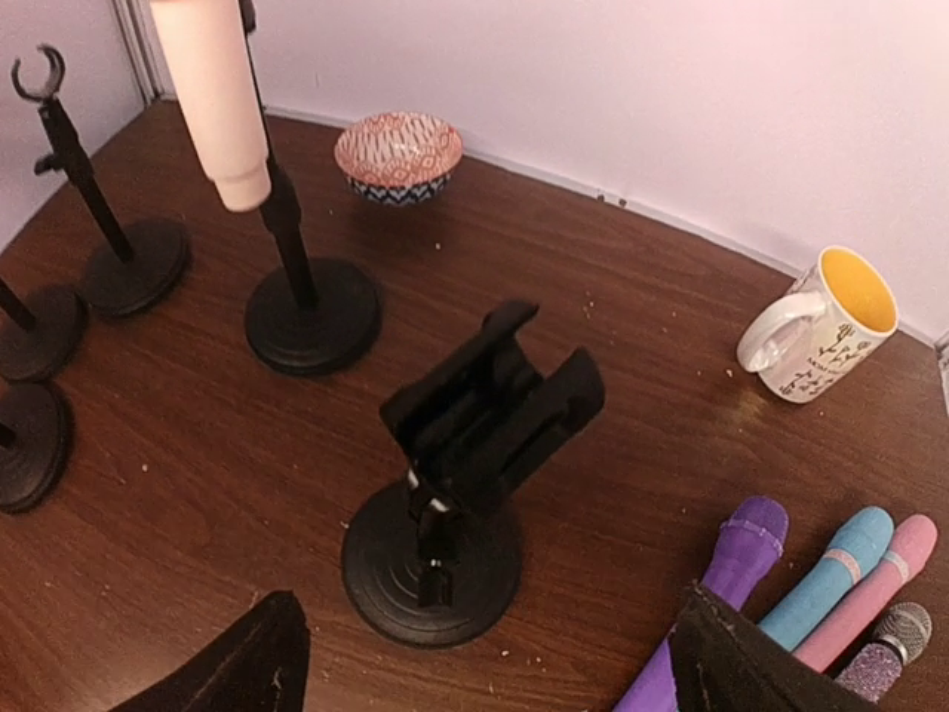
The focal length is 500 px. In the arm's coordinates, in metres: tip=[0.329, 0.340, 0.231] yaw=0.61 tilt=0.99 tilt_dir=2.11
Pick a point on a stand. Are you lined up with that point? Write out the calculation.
Stand: pixel (439, 585)
Going straight down, the gripper lands at: (455, 635)
Error right in the image ≈ -0.010 m
Error up in the image ≈ 0.017 m
Image right, in the arm's axes = (cos(yaw), sin(yaw)) = (cos(0.61), sin(0.61)) = (0.820, 0.573)
Image up, in the arm's axes = (-sin(yaw), cos(yaw)) = (-0.573, 0.820)
Move = error right * image right + error up * image up = -0.010 * (0.820, 0.573) + 0.017 * (-0.573, 0.820) = (-0.018, 0.008) m
Goal = tip + move = (0.329, 0.340) + (-0.018, 0.008) = (0.311, 0.348) m
Distance to move = sqrt((-0.018)^2 + 0.008^2) = 0.01970 m
Lined up (within 0.02 m)? 0.01970 < 0.02, so yes
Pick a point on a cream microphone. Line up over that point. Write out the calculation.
Cream microphone: pixel (199, 30)
Going straight down, the gripper lands at: (455, 635)
Error right in the image ≈ -0.104 m
Error up in the image ≈ 0.165 m
Image right, in the arm's axes = (cos(yaw), sin(yaw)) = (cos(0.61), sin(0.61)) = (0.820, 0.573)
Image up, in the arm's axes = (-sin(yaw), cos(yaw)) = (-0.573, 0.820)
Move = error right * image right + error up * image up = -0.104 * (0.820, 0.573) + 0.165 * (-0.573, 0.820) = (-0.180, 0.076) m
Goal = tip + move = (0.329, 0.340) + (-0.180, 0.076) = (0.149, 0.416) m
Distance to move = sqrt((-0.180)^2 + 0.076^2) = 0.195 m
Lined up to begin with (within 0.02 m)? 0.195 >= 0.02, so no
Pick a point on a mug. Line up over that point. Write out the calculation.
Mug: pixel (835, 315)
Going straight down, the gripper lands at: (455, 635)
Error right in the image ≈ 0.267 m
Error up in the image ≈ 0.179 m
Image right, in the arm's axes = (cos(yaw), sin(yaw)) = (cos(0.61), sin(0.61)) = (0.820, 0.573)
Image up, in the arm's axes = (-sin(yaw), cos(yaw)) = (-0.573, 0.820)
Move = error right * image right + error up * image up = 0.267 * (0.820, 0.573) + 0.179 * (-0.573, 0.820) = (0.116, 0.300) m
Goal = tip + move = (0.329, 0.340) + (0.116, 0.300) = (0.445, 0.640) m
Distance to move = sqrt(0.116^2 + 0.300^2) = 0.322 m
Lined up to begin with (within 0.02 m)? 0.322 >= 0.02, so no
